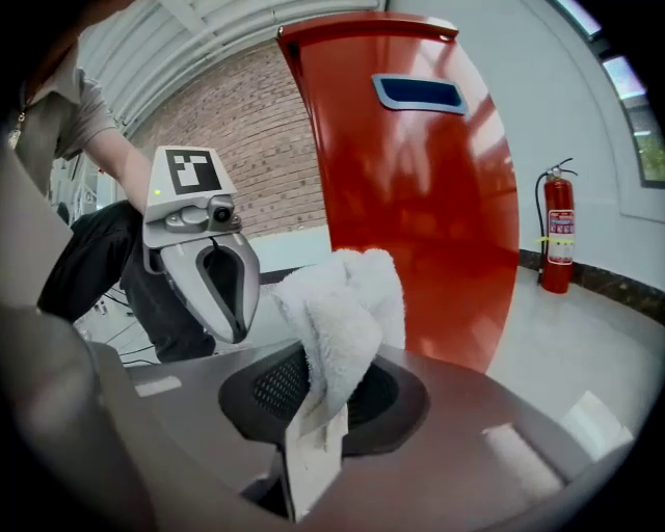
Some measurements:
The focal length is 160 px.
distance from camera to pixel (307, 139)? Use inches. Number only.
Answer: 38
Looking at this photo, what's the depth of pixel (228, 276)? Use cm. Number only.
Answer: 15
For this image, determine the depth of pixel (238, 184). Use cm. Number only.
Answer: 106
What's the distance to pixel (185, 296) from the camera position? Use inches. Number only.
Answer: 4
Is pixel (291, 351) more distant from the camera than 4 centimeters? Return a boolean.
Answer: True
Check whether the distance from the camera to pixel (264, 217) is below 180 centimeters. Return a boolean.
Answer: True
